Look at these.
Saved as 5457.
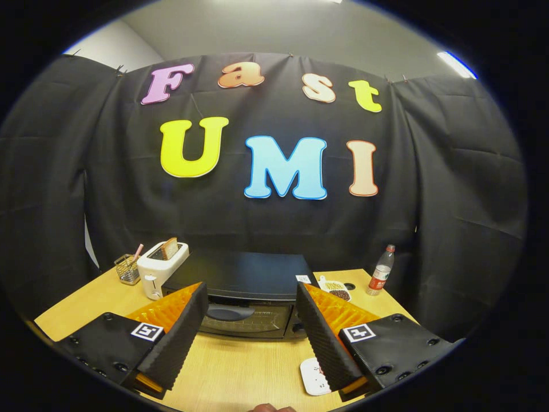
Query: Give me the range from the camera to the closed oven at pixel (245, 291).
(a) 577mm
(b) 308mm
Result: (b)
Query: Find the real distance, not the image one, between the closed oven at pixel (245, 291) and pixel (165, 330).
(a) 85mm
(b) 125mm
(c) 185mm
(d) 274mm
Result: (d)
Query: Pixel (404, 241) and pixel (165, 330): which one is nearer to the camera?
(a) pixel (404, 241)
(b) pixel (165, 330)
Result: (b)
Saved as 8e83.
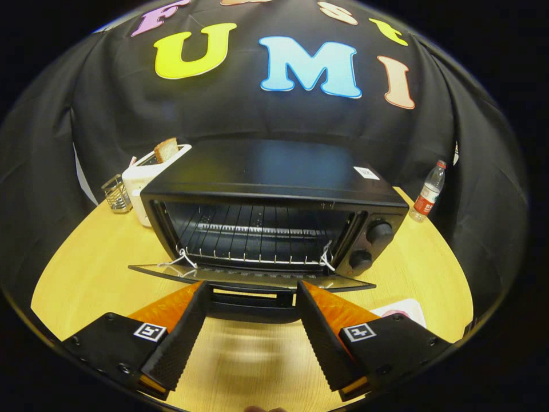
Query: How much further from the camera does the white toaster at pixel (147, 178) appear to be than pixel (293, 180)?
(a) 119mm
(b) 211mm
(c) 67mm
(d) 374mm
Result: (c)
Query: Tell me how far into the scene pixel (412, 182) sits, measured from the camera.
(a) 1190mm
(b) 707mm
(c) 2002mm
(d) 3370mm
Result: (b)
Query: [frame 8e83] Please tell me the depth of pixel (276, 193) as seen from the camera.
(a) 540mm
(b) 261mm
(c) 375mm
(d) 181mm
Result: (d)
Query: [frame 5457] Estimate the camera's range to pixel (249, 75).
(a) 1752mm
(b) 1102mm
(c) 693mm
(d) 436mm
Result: (c)
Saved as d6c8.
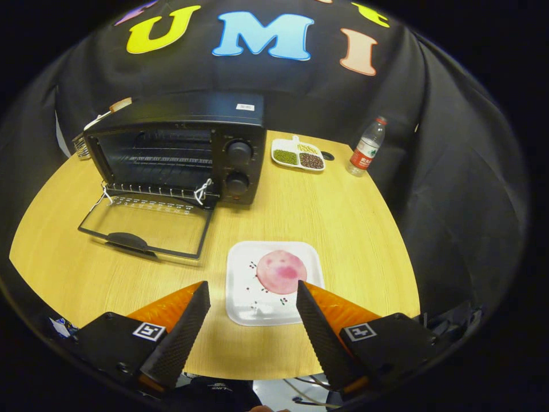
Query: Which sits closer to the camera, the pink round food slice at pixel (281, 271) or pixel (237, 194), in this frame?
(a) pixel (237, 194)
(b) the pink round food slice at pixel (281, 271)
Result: (b)
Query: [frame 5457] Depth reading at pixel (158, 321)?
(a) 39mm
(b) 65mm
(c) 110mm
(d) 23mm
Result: (b)
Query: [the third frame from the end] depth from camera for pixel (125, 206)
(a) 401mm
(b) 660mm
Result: (b)
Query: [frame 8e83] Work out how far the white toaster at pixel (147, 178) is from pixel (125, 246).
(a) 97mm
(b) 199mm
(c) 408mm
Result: (b)
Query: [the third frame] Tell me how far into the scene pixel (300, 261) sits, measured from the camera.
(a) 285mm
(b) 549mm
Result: (a)
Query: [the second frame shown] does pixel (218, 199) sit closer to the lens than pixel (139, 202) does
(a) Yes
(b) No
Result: (a)
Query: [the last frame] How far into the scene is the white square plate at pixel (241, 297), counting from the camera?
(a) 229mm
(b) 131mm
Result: (a)
